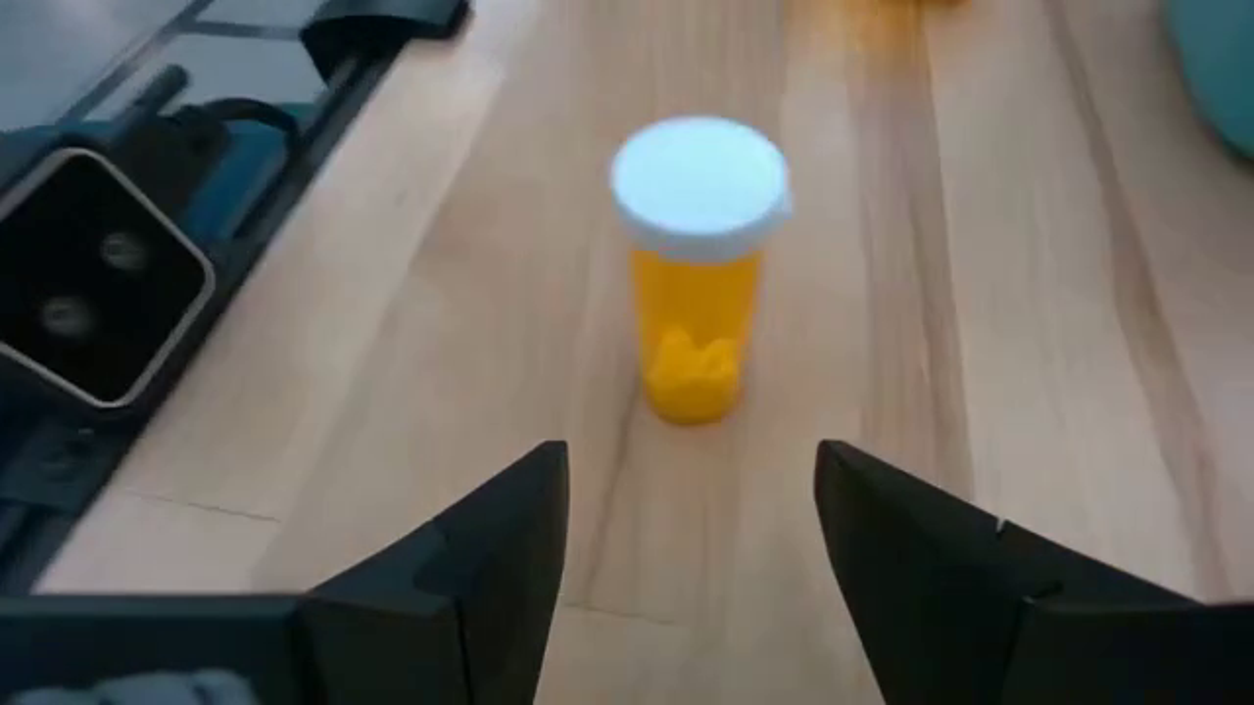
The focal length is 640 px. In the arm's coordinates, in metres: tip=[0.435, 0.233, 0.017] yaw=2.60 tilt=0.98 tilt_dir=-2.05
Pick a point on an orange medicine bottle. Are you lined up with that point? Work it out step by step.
Orange medicine bottle: pixel (698, 173)
Spot straight below the gripper: (692, 514)
Error right in the image ≈ 0.004 m
Error up in the image ≈ 0.029 m
Image right, in the arm's axes = (cos(yaw), sin(yaw)) = (cos(2.60), sin(2.60)) = (-0.857, 0.516)
Image up, in the arm's axes = (-sin(yaw), cos(yaw)) = (-0.516, -0.857)
Move = error right · image right + error up · image up = 0.004 · (-0.857, 0.516) + 0.029 · (-0.516, -0.857) = (-0.018, -0.023) m
New position = tip + move = (0.435, 0.233) + (-0.018, -0.023) = (0.417, 0.210) m
Distance to move = √((-0.018)² + (-0.023)²) = 0.029 m
Lined up (within 0.02 m)? 0.029 ≥ 0.02, so no
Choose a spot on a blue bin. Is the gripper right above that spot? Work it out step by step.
Blue bin: pixel (1221, 57)
Spot straight below the gripper: (692, 514)
Error right in the image ≈ 0.149 m
Error up in the image ≈ 0.117 m
Image right, in the arm's axes = (cos(yaw), sin(yaw)) = (cos(2.60), sin(2.60)) = (-0.857, 0.516)
Image up, in the arm's axes = (-sin(yaw), cos(yaw)) = (-0.516, -0.857)
Move = error right · image right + error up · image up = 0.149 · (-0.857, 0.516) + 0.117 · (-0.516, -0.857) = (-0.188, -0.023) m
New position = tip + move = (0.435, 0.233) + (-0.188, -0.023) = (0.247, 0.210) m
Distance to move = √((-0.188)² + (-0.023)²) = 0.189 m
Lined up (within 0.02 m)? 0.189 ≥ 0.02, so no
